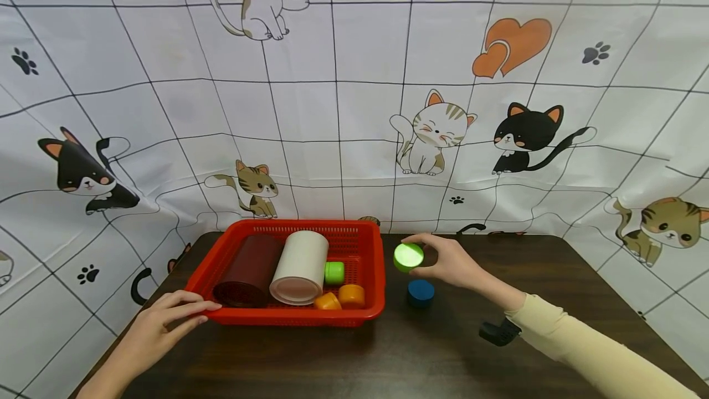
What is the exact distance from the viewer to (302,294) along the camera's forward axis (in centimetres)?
51.7

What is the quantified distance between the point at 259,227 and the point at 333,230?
17.6 cm

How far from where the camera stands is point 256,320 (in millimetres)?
455

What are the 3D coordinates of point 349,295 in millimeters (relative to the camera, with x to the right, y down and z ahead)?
(-17, 206, 516)

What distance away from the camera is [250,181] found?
25.64 inches

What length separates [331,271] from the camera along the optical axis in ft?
1.836

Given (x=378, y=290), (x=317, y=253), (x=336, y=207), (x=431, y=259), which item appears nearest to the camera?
(x=378, y=290)

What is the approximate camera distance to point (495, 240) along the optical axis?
2.446ft

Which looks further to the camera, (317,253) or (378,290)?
(317,253)

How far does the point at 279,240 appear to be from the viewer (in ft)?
1.989

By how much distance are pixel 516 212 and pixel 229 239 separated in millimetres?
677

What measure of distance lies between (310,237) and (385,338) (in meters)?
0.265

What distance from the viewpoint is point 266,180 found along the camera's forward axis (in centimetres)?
62.8

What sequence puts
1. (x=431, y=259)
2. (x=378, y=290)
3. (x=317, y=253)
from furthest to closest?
(x=317, y=253)
(x=431, y=259)
(x=378, y=290)

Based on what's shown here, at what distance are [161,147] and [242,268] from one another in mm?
328

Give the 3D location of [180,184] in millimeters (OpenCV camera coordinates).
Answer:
(-400, -38, 601)

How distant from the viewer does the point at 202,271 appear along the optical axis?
497 mm

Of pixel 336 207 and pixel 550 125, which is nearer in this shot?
pixel 550 125

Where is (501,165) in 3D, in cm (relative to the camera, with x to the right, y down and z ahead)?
(31.2, -8.0, 58.0)

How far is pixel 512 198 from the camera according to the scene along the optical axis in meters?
0.629

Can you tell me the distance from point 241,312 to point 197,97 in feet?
1.486

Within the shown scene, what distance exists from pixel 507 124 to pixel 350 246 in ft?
1.444

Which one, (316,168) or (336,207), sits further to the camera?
(336,207)
